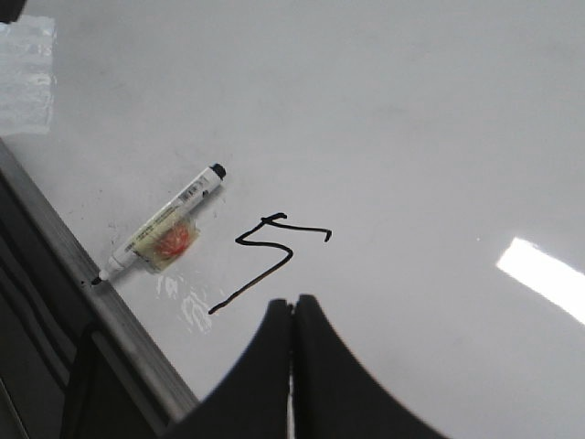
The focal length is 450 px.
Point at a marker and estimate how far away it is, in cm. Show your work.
Location: (207, 180)
Edge pixels: (93, 284), (223, 167)
Apparent size = √((223 - 93)² + (284 - 167)²) = 175 px
Real size ≈ 13.5 cm
Depth = focal length · real size / apparent size = 450 · 13.5 / 175 = 34.7 cm
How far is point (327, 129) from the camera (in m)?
0.38
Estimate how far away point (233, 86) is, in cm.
43.0
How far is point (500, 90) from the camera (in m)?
0.35
